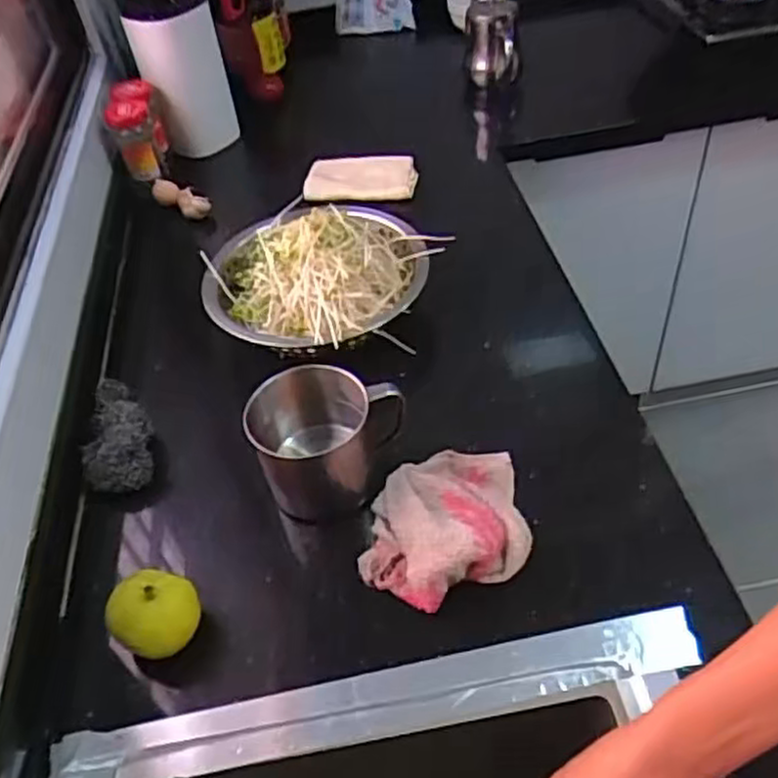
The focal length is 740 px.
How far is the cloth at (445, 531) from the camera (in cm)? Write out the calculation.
Edge pixels: (359, 555), (529, 555)
Actual size ≈ 15.5 cm
Apparent size = 529 − 359 = 170 px
Depth = focal length × actual size / apparent size = 740 × 15.5 / 170 = 67.5 cm
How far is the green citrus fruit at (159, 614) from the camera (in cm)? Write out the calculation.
Edge pixels: (104, 614), (201, 614)
Actual size ≈ 8.2 cm
Apparent size = 201 − 104 = 97 px
Depth = focal length × actual size / apparent size = 740 × 8.2 / 97 = 62.6 cm
